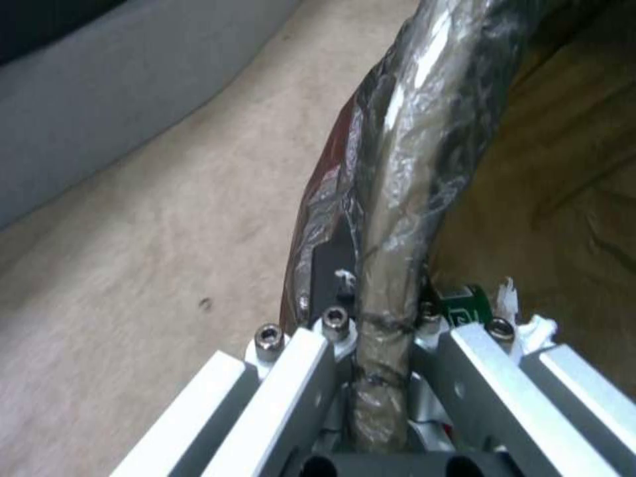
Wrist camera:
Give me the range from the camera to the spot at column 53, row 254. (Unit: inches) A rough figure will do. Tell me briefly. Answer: From where the picture was taken, the spot at column 53, row 254 is about 18in away.
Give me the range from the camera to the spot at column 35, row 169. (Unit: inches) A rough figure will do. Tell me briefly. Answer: From where the picture was taken, the spot at column 35, row 169 is about 18in away.
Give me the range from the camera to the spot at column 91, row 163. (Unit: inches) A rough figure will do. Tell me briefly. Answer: From where the picture was taken, the spot at column 91, row 163 is about 20in away.
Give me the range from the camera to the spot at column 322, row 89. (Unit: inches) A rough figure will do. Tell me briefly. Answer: From where the picture was taken, the spot at column 322, row 89 is about 27in away.
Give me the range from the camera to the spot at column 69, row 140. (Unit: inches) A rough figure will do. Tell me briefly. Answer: From where the picture was taken, the spot at column 69, row 140 is about 18in away.
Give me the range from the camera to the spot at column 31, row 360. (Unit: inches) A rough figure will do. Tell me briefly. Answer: From where the picture was taken, the spot at column 31, row 360 is about 15in away.
